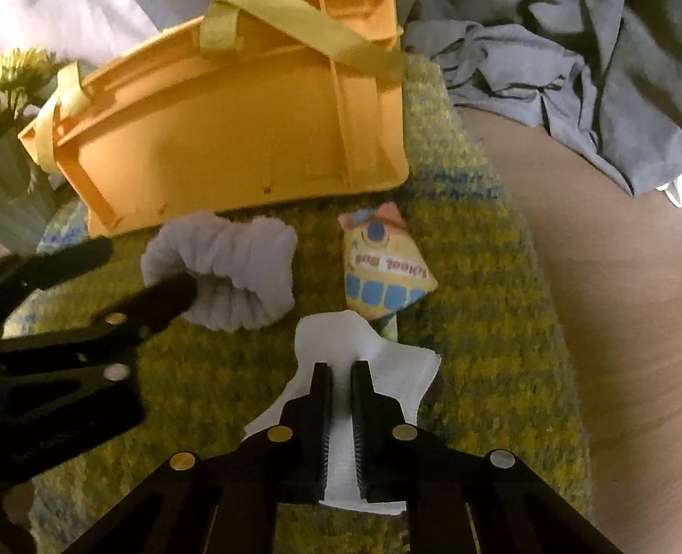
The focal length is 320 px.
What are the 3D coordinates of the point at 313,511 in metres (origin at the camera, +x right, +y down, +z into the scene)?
(-0.012, 0.103, 0.113)

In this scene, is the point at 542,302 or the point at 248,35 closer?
the point at 248,35

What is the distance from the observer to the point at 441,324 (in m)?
0.158

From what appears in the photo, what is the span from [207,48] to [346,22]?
6.9 cm

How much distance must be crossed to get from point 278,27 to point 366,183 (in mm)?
119

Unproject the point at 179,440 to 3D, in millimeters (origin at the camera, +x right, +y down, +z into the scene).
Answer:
(-86, 86, 137)

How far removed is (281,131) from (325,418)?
0.171 m

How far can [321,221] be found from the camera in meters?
0.214

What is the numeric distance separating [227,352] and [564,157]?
33.7 cm

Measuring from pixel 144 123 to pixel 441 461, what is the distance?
237mm

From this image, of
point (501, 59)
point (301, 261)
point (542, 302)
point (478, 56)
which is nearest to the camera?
point (542, 302)

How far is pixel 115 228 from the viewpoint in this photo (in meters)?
0.233

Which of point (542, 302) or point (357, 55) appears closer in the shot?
point (357, 55)

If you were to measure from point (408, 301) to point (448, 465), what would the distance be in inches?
3.55

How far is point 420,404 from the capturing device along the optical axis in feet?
0.446

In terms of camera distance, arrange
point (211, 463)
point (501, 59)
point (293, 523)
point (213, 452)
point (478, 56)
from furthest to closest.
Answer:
point (478, 56)
point (501, 59)
point (213, 452)
point (293, 523)
point (211, 463)

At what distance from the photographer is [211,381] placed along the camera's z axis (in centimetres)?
15.6

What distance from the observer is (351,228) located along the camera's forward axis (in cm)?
14.6

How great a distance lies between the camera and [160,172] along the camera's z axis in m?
0.204

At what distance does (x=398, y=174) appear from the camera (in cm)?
20.7

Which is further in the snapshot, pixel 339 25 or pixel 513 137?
pixel 513 137

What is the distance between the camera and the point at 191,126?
0.176 m

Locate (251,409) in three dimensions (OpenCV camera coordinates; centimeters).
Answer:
(-4.5, 6.6, 14.5)
